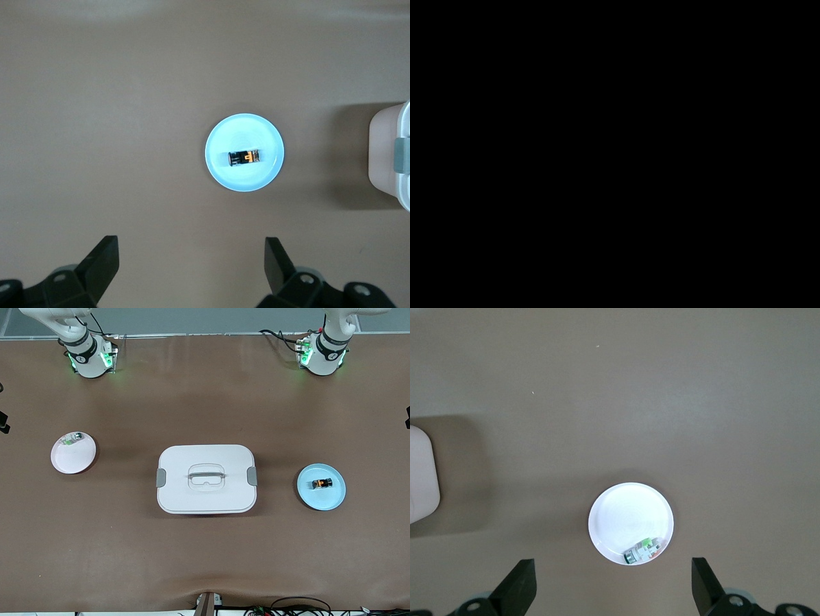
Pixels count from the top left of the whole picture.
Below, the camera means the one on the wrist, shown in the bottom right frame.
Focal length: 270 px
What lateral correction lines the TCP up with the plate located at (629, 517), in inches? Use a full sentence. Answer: Measured sideways from the fingers, the position of the plate located at (629, 517) is 0.5 in right.
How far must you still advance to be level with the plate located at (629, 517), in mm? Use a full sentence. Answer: Moving straight along its axis, the tool tip reaches the level of the plate located at (629, 517) after 413 mm.
